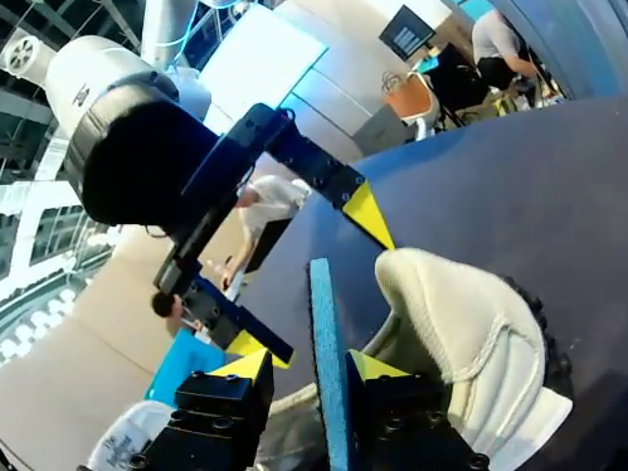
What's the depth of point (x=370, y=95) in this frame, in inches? 76.6
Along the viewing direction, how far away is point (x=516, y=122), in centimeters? 22.5
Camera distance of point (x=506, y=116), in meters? 0.247
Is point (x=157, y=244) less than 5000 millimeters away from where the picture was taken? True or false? true
